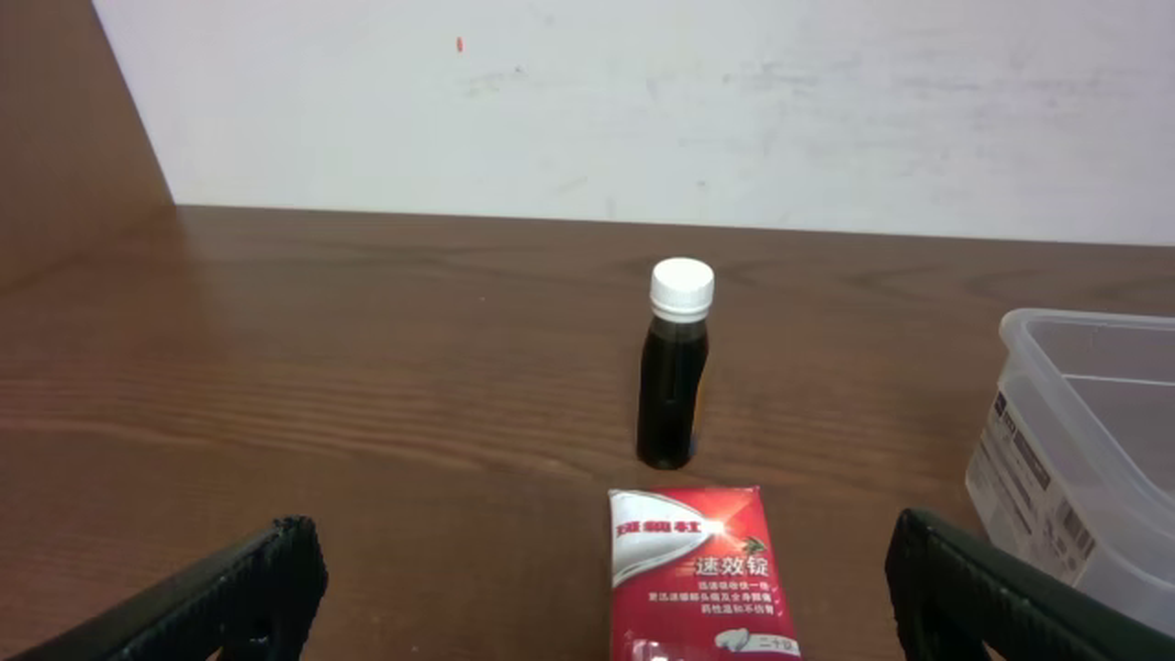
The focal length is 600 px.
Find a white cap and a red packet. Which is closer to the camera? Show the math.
White cap: at (683, 276), depth: about 28.1 cm
Red packet: at (700, 603), depth: about 22.4 cm
Comparison: 22.4 < 28.1
Closer to the camera: red packet
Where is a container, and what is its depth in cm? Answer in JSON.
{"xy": [1071, 470], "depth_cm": 22.9}
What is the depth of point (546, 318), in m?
0.47
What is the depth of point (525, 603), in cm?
26.6
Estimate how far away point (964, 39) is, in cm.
48.1
